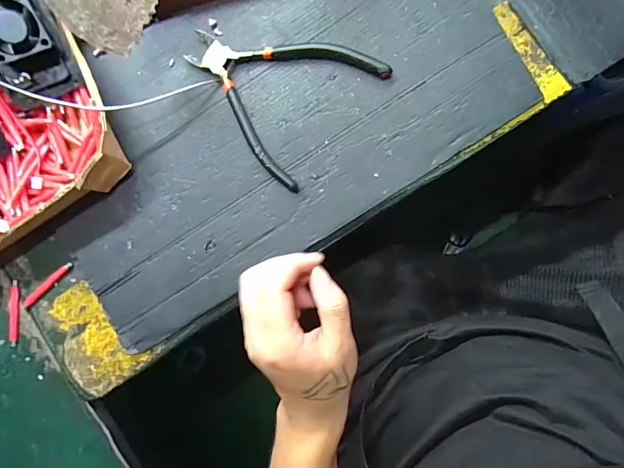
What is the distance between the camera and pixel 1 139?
32.6 cm

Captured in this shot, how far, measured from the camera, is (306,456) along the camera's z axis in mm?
302

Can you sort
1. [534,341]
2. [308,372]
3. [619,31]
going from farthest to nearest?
[534,341], [619,31], [308,372]

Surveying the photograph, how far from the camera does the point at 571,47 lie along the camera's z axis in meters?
0.317

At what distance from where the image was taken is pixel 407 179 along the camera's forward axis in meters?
0.331

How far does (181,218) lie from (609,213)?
1.474ft

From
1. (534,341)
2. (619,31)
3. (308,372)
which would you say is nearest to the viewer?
(308,372)

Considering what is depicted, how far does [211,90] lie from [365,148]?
0.140 metres

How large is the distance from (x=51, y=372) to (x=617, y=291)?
54.2 centimetres

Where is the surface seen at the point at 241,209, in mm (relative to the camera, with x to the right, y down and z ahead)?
(-60, -21, 344)

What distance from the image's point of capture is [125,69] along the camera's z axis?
13.83 inches

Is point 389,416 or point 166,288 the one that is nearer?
point 166,288

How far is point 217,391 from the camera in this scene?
772 mm

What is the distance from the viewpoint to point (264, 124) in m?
0.342

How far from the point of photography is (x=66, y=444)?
1.208 ft

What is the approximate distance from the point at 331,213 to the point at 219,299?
12.2cm

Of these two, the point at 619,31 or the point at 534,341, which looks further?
the point at 534,341

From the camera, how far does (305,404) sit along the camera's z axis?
0.291m

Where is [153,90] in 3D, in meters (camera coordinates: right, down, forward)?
(-0.138, -0.124, 0.351)

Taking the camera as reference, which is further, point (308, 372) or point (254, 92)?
point (254, 92)

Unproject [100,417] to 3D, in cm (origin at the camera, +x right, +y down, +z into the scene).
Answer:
(-19.3, 16.7, 37.0)

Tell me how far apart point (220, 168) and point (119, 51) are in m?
0.112

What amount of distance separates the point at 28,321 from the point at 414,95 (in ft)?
1.292
